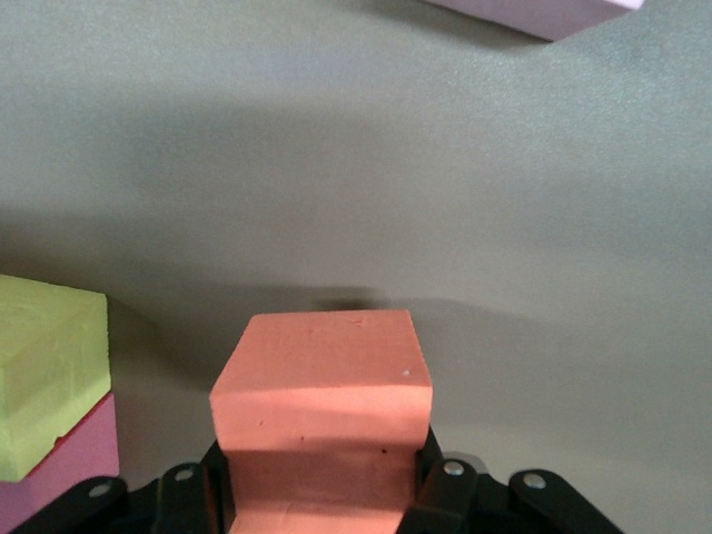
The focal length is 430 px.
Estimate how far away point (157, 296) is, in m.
0.211
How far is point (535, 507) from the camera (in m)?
0.096
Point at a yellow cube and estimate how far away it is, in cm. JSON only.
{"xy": [56, 377], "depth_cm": 18.4}
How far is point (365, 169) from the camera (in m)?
0.183
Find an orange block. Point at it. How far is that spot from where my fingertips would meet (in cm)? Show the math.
Where the fingertips would meet: at (330, 425), depth ≈ 16.4 cm
Orange block: at (323, 395), depth ≈ 11.4 cm
Forward = object depth - fingertip depth = 11.4 - 16.4 = -5.0 cm
Right of the fingertips ≈ 0.1 cm
Down from the fingertips ≈ -2.6 cm
Distance = sqrt(forward^2 + right^2 + down^2) = sqrt((-5.0)^2 + 0.1^2 + (-2.6)^2) = 5.6 cm
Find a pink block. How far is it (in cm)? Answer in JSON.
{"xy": [87, 453], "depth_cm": 21.9}
